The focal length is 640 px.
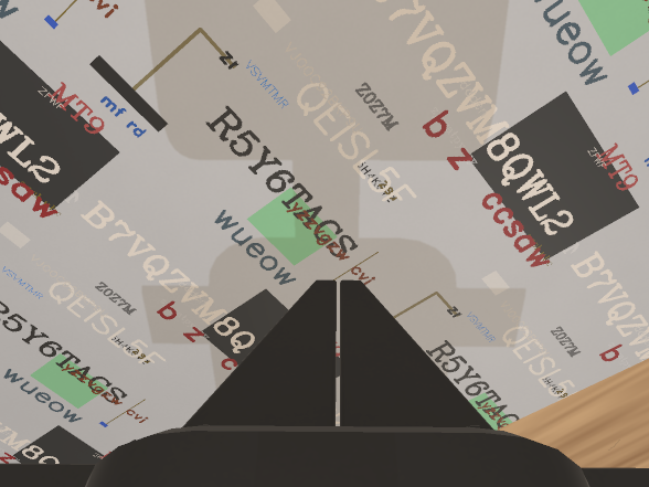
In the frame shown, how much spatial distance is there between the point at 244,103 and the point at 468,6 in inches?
2.20

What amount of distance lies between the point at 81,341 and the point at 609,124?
162 mm

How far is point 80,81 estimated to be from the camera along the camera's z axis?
15.2 cm

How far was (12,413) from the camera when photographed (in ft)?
0.71

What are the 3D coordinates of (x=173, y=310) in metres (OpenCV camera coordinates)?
(-0.045, 0.020, 0.190)

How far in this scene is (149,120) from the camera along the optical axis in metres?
0.16

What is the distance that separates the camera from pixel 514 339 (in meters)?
0.19

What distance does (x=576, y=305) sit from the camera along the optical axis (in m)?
0.18

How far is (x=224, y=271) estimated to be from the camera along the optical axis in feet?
0.59

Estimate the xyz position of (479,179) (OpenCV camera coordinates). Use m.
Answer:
(0.040, -0.016, 0.163)

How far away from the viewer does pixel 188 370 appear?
20.4 cm

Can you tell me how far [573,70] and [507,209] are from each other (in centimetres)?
3.9

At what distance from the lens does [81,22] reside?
0.14 metres

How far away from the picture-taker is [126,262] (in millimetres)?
181

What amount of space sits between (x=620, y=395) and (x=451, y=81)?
0.12 m

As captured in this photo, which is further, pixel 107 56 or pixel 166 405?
pixel 166 405

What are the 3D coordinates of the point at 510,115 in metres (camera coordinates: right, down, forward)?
(0.045, -0.031, 0.153)

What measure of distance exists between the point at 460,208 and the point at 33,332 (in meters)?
0.13

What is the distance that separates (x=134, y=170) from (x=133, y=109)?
0.66 inches
